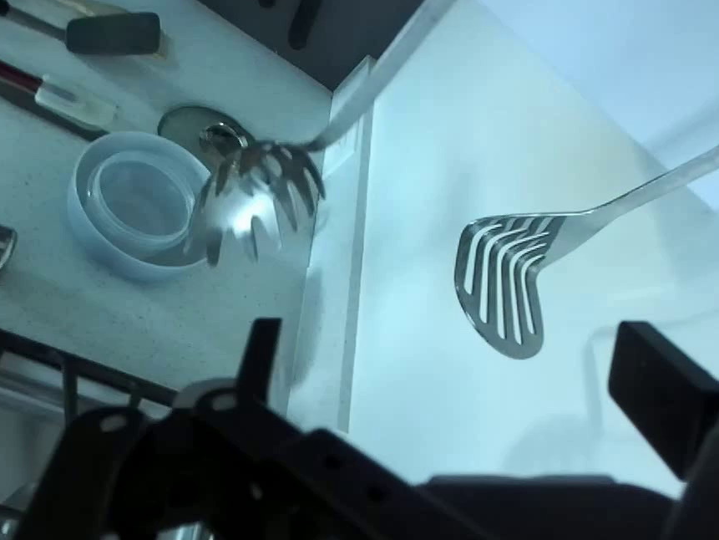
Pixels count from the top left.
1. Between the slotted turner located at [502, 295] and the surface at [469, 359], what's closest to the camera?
The slotted turner located at [502, 295].
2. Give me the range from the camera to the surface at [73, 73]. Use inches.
30.3 in.
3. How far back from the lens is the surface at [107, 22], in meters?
0.797 m.
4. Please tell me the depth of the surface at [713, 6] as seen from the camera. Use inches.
12.5 in.
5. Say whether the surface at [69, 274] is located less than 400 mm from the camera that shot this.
Nope.
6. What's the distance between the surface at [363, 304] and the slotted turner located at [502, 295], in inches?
14.3 in.
